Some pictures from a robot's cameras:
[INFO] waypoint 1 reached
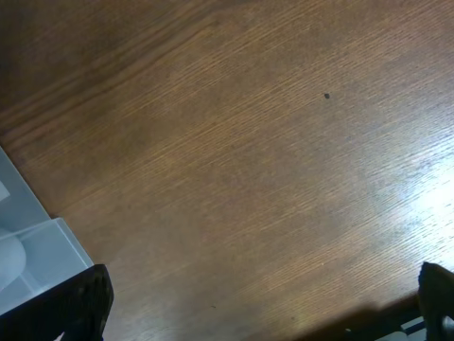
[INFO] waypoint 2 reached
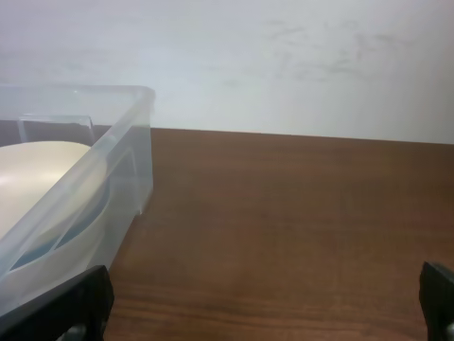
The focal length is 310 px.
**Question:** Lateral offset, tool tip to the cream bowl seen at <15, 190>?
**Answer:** 29 centimetres to the left

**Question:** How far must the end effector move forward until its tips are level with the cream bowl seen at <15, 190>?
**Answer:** 24 centimetres

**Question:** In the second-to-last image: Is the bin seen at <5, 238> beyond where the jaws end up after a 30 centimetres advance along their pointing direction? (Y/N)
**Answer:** N

